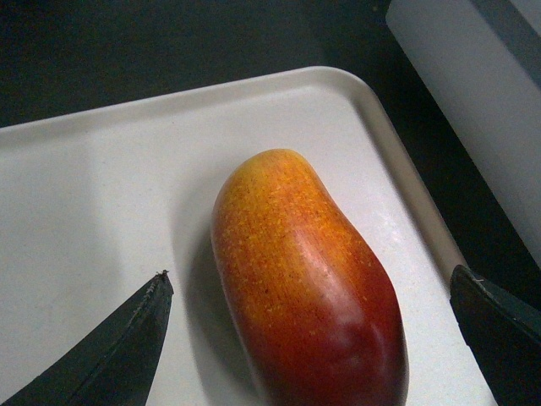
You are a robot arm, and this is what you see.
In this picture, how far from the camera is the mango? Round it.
10 cm
